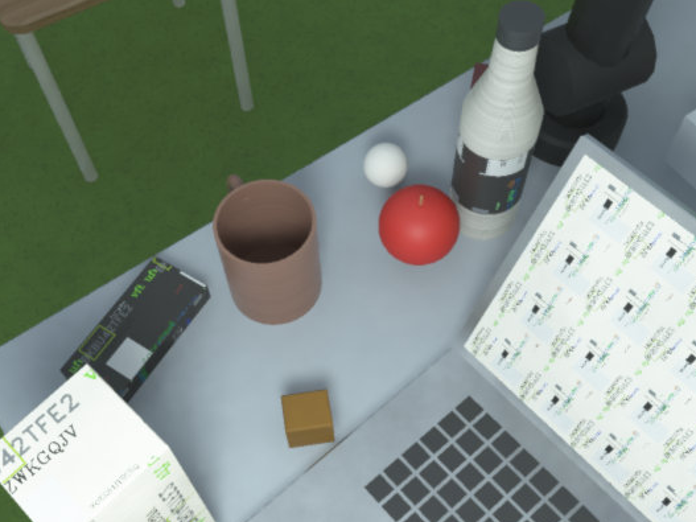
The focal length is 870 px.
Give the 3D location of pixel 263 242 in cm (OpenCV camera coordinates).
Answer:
(-7.5, -1.6, 76.3)

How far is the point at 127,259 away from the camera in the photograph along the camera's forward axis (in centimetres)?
174.4

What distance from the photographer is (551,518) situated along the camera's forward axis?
0.64m

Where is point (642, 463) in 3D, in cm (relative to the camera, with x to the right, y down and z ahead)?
(20.5, 14.1, 61.7)

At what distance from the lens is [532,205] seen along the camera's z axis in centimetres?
78.9

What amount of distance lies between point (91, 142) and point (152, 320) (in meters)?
1.30

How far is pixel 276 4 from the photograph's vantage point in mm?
2102

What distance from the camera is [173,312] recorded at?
2.350 ft

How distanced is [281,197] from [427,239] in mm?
123

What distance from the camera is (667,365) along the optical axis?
583 millimetres

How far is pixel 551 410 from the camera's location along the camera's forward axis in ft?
2.16

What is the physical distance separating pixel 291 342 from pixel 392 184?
0.17 meters

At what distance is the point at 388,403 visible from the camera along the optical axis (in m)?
0.68

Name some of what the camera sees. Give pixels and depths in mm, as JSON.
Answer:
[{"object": "mug", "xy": [268, 237], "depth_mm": 757}, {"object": "laptop", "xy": [576, 469], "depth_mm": 654}]
